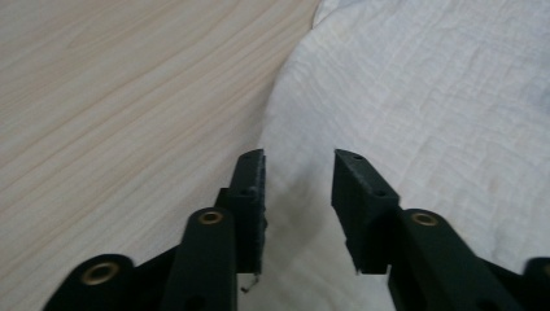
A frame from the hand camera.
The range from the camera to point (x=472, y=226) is 133 millimeters.
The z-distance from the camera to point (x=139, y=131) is 152 millimeters.
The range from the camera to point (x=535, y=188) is 141 millimeters.
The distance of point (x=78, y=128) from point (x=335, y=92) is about 145 millimeters.
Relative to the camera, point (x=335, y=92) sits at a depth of 165 millimeters.
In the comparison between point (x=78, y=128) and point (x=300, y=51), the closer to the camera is point (x=78, y=128).
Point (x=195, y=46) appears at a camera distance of 179 millimeters.
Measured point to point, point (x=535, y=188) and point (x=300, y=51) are 147 millimeters apart.
